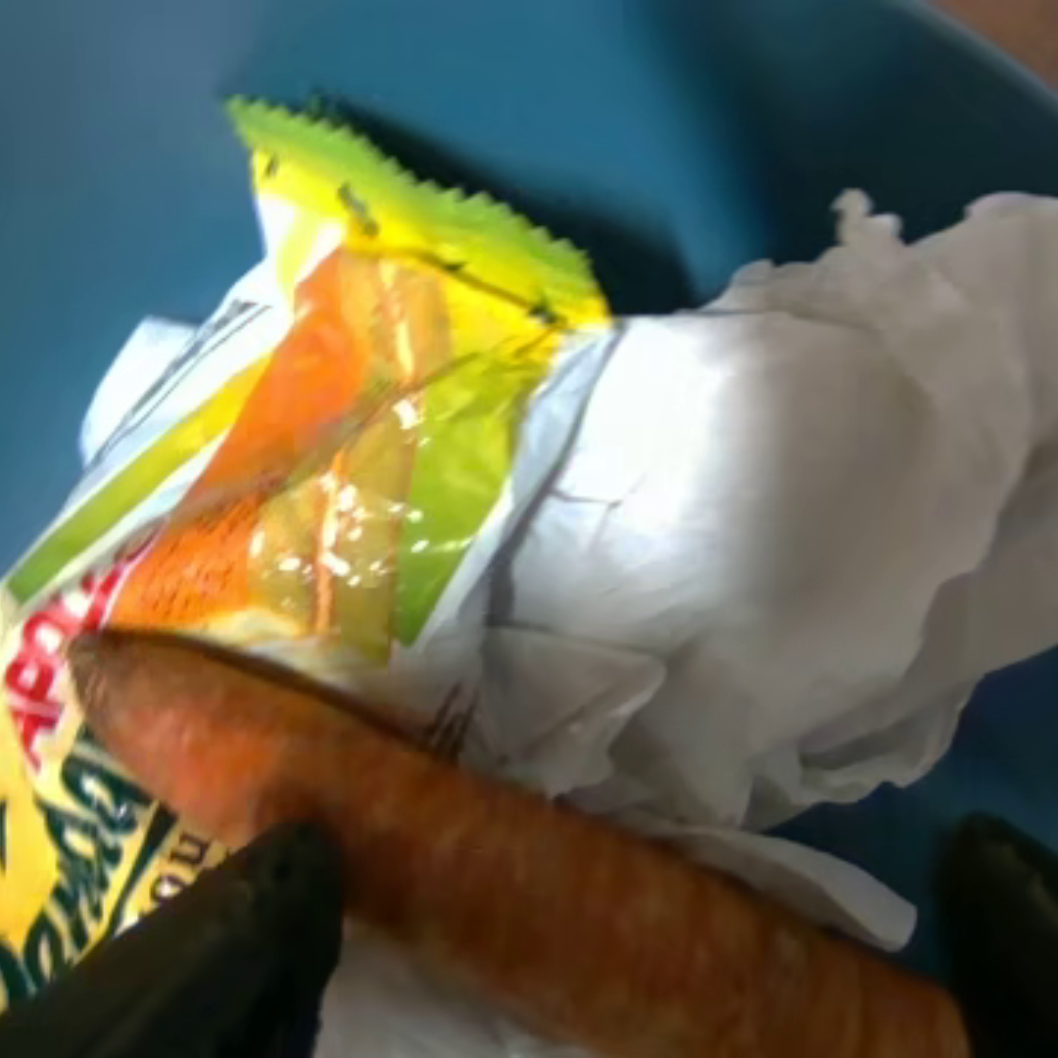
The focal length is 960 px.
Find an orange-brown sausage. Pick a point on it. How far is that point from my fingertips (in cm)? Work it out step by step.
Where the fingertips would meet: at (621, 868), depth ≈ 9.5 cm
Orange-brown sausage: at (645, 959), depth ≈ 9.0 cm
Ahead = object depth - fingertip depth = 9.0 - 9.5 = -0.5 cm
Right of the fingertips ≈ 0.2 cm
Down from the fingertips ≈ 0.7 cm
Distance = √(ahead² + right² + down²) = √((-0.5)² + 0.2² + 0.7²) = 0.9 cm
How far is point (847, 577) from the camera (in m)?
0.090
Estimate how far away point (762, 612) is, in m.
0.091
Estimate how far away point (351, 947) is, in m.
0.093
